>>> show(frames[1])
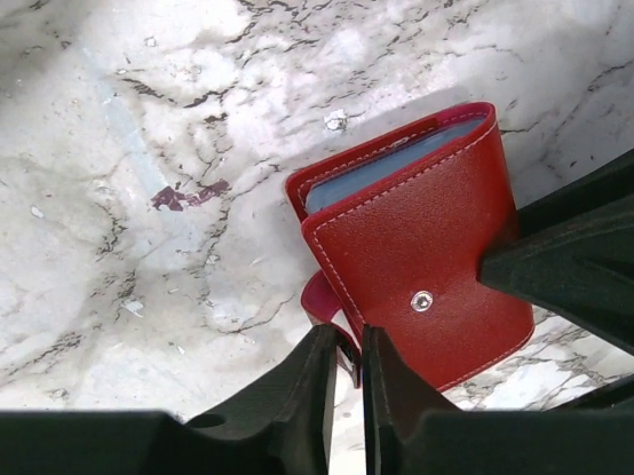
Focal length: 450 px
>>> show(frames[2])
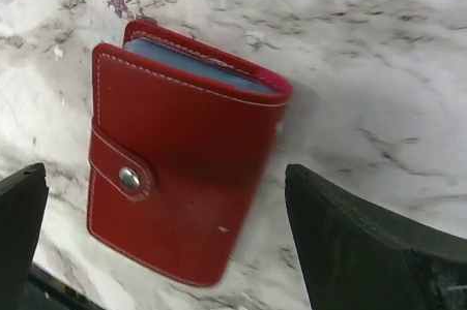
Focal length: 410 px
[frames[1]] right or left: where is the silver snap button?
Right
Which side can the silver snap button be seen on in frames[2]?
Left
